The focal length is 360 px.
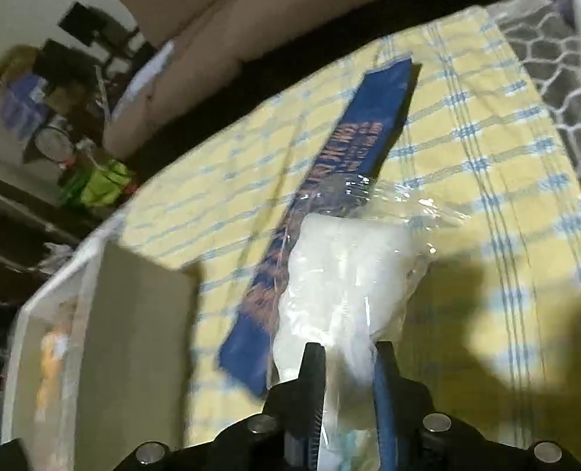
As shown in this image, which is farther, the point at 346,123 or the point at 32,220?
the point at 32,220

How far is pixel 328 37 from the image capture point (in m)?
0.772

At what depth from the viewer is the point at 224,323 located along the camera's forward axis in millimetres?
277

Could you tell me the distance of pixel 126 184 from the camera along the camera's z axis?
1453 mm

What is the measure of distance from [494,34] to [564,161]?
149 mm

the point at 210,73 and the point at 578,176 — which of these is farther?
the point at 210,73

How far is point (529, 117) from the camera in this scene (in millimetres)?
187

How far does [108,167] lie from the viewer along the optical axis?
139.0cm

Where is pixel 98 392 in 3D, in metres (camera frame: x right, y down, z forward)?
(-0.137, 0.104, 0.211)

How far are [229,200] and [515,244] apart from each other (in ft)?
0.855

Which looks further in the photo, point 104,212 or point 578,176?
point 104,212

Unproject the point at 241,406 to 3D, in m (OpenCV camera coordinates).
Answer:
(-0.036, 0.116, 0.230)

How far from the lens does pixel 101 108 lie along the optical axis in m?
1.208

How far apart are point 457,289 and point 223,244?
21.1 centimetres

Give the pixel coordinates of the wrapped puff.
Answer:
[348,264]

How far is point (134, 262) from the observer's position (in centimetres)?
27.8

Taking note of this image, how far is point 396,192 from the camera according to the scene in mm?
226

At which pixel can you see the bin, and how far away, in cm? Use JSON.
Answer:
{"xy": [53, 306], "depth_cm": 37.7}

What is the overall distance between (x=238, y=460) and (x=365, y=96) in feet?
0.916

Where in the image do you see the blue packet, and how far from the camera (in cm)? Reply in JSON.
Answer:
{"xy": [359, 134], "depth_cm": 26.1}
